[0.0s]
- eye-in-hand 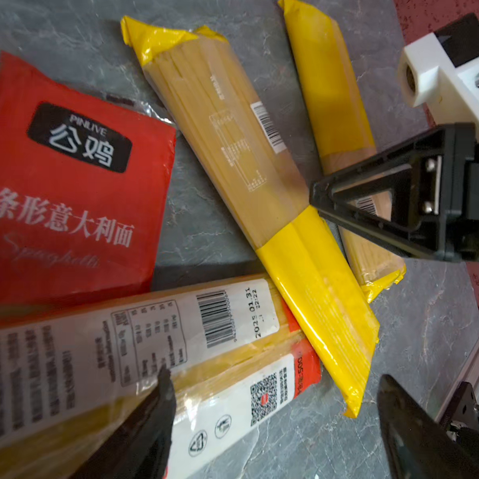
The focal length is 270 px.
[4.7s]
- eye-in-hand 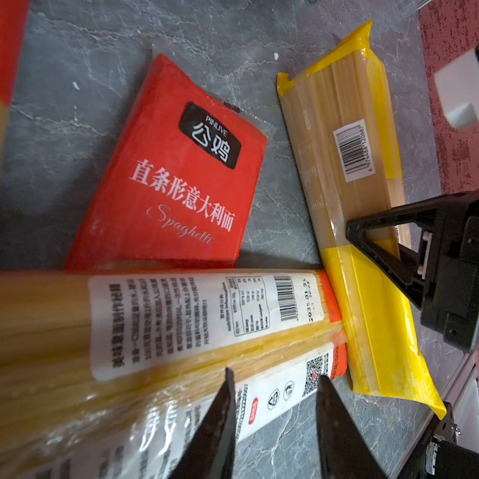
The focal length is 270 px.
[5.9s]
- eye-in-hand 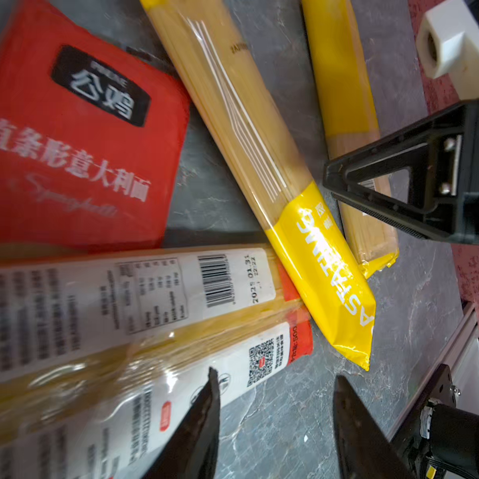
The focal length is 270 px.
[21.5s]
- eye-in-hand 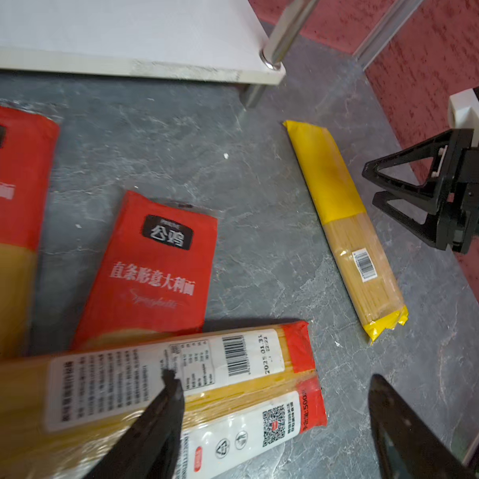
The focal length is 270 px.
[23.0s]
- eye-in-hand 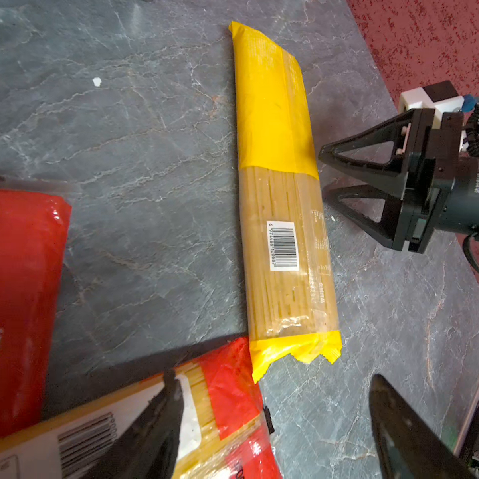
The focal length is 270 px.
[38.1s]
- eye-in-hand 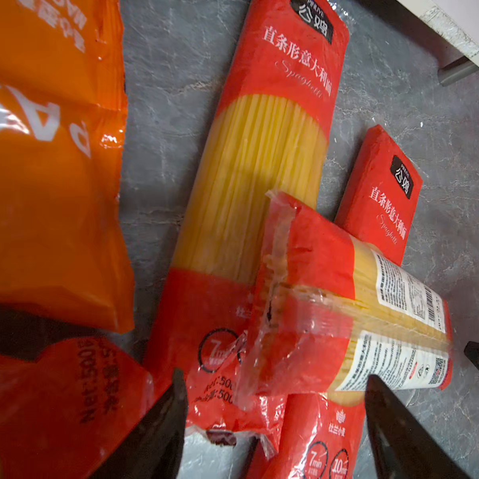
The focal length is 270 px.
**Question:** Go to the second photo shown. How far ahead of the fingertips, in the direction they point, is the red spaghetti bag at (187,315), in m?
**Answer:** 0.031

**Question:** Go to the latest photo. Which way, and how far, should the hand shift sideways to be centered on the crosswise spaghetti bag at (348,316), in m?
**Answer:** right by 0.037

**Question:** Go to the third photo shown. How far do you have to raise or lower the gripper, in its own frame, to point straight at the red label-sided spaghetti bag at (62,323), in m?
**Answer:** up by 0.019

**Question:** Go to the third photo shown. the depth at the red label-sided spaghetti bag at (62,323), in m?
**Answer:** 0.097

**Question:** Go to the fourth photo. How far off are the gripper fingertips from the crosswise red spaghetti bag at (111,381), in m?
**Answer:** 0.113

